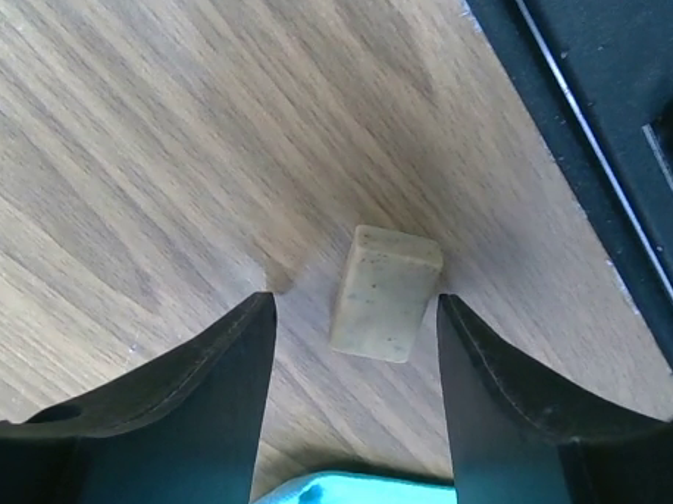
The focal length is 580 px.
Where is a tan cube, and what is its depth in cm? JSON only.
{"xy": [394, 266], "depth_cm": 13.8}
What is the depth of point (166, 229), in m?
0.15
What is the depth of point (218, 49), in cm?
12.5
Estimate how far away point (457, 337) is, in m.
0.11
